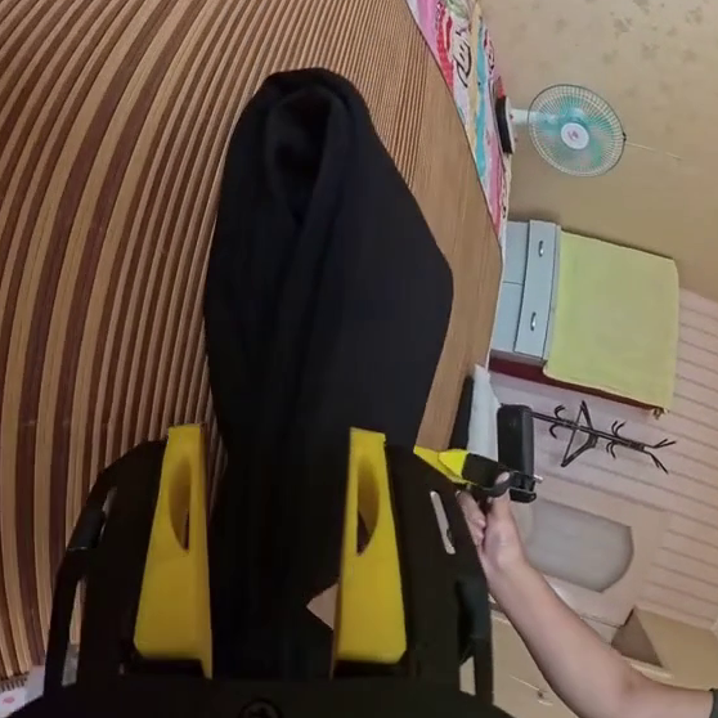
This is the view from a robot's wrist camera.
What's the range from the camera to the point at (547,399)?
2.3m
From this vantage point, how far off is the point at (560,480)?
2.3m
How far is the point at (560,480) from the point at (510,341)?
1.1m
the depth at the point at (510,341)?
2.2m
